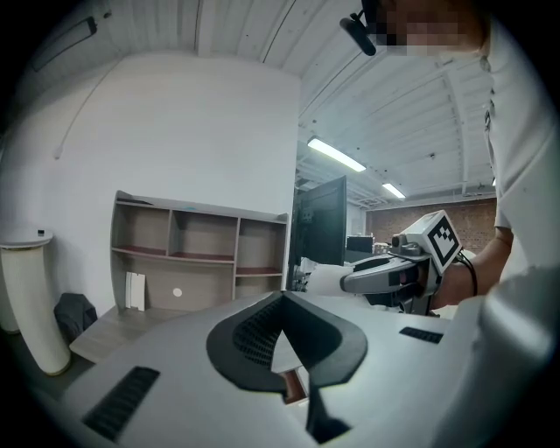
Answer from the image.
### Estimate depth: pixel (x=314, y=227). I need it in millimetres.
1203

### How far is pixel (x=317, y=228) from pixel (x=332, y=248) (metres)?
0.238

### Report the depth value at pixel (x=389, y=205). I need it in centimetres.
403.9

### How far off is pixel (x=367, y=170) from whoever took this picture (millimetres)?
2567

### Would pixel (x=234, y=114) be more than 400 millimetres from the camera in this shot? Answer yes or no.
Yes.

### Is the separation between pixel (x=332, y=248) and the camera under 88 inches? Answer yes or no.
Yes.

